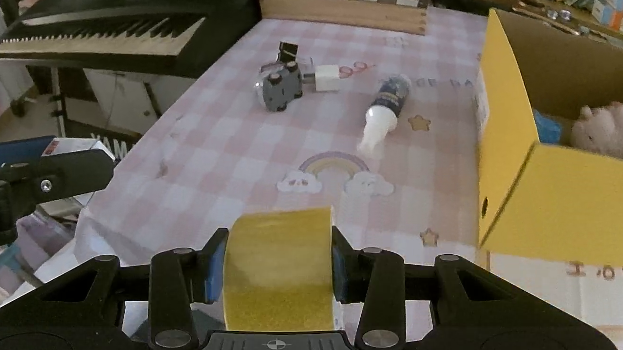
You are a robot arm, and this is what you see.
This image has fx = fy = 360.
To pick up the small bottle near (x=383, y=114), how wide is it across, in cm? 3.1cm
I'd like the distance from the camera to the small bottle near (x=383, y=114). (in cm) 33.2cm
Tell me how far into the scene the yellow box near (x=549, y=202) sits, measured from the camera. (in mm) 183mm
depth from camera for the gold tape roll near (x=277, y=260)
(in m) 0.110m
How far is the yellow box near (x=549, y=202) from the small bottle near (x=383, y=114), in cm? 18.2cm
